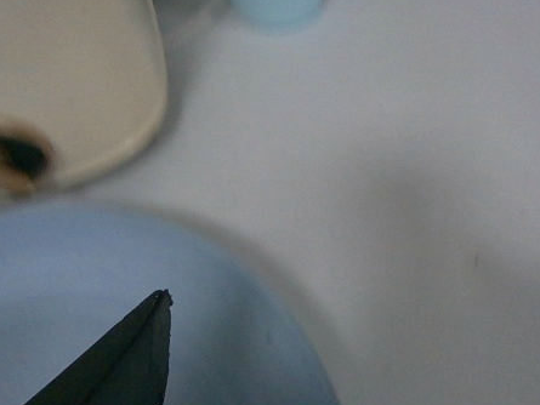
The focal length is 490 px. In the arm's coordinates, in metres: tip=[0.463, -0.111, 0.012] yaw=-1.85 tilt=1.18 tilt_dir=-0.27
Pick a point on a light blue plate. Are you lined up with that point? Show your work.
Light blue plate: pixel (23, 285)
Going straight down, the gripper lands at: (335, 382)
Offset right in the picture ≈ -0.122 m
Offset up in the picture ≈ 0.040 m
Picture right, in the arm's axes = (cos(yaw), sin(yaw)) = (cos(-1.85), sin(-1.85)) = (-0.276, -0.961)
Picture up, in the arm's axes = (-sin(yaw), cos(yaw)) = (0.961, -0.276)
Move = offset right · picture right + offset up · picture up = -0.122 · (-0.276, -0.961) + 0.040 · (0.961, -0.276) = (0.072, 0.106) m
Goal = tip + move = (0.463, -0.111) + (0.072, 0.106) = (0.535, -0.005) m
Length of the move = √(0.072² + 0.106²) = 0.128 m
Lined up (within 0.02 m)? 0.128 ≥ 0.02, so no
